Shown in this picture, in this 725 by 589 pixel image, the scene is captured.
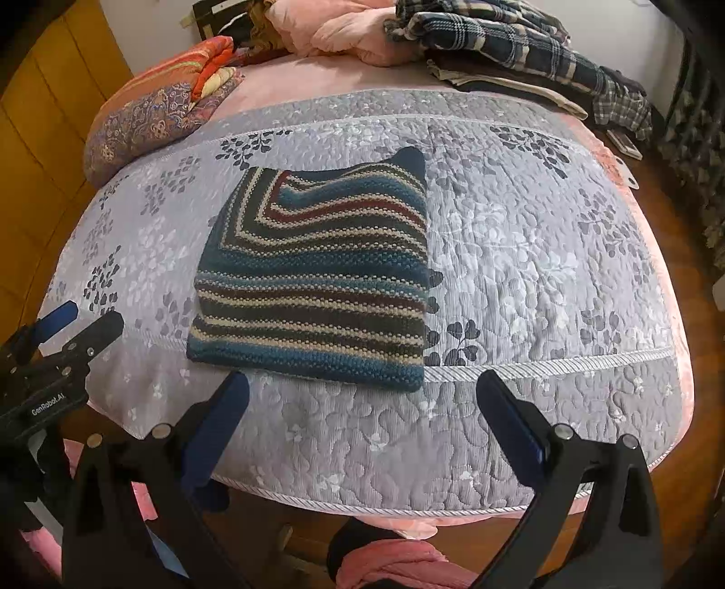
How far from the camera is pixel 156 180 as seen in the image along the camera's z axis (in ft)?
1.75

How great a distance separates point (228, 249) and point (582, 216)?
0.53 m

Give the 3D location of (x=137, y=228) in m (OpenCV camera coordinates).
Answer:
(-0.509, -0.155, 0.457)

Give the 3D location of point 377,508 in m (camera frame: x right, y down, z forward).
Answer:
(0.013, 0.206, 0.215)

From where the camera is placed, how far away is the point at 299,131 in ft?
1.68

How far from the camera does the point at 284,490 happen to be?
230 mm

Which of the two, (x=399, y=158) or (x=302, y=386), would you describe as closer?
(x=302, y=386)

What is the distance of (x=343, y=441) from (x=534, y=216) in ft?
1.30

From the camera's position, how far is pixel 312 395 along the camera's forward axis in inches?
10.87

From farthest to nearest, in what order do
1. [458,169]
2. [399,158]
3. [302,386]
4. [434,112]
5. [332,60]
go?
[332,60] > [434,112] > [458,169] > [399,158] > [302,386]

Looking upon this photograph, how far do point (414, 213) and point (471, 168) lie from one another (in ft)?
0.68

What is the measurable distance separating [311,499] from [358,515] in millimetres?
51

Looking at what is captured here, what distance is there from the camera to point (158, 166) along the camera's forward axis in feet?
1.86

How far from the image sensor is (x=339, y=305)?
10.04 inches

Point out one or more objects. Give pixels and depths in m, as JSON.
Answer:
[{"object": "sweater", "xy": [313, 271], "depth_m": 0.269}]

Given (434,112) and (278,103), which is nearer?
(434,112)

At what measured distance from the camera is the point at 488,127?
45.9 cm

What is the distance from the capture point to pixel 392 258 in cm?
25.5
